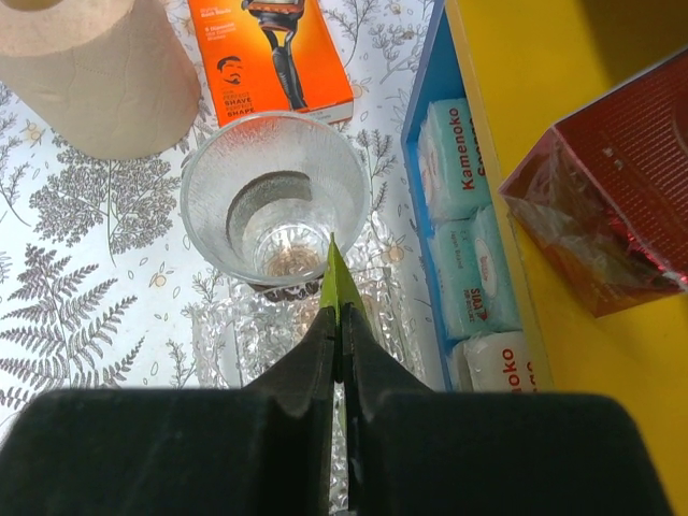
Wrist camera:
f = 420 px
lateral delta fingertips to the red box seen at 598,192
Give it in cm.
Right: 6.8 cm.
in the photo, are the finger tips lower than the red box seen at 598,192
Yes.
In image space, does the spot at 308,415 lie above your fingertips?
No.
